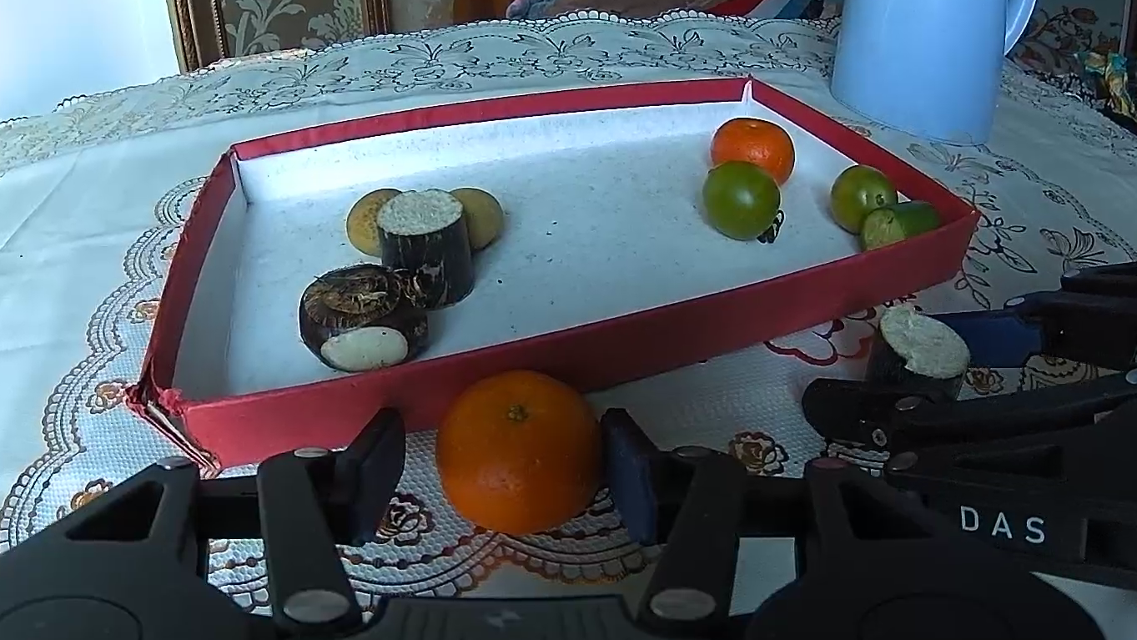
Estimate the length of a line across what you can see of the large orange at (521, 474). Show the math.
Physical size ~ 4.0 cm
Endpoints: (507, 372), (530, 533)
Size in pixels = sqrt((530 - 507)**2 + (533 - 372)**2) = 163 px
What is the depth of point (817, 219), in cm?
27.6
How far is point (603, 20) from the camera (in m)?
0.630
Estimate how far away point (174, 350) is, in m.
0.178
